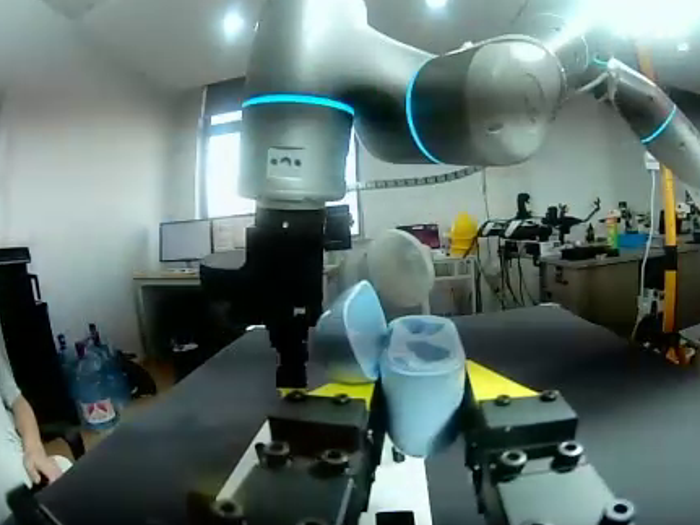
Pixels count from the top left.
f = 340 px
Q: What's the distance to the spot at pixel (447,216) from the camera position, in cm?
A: 271.3
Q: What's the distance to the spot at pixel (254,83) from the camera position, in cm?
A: 23.9
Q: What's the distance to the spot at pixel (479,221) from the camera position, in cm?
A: 265.8
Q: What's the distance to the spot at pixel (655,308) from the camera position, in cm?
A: 119.2
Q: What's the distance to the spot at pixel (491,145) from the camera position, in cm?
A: 19.9
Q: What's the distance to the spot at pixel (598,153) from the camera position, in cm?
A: 231.2
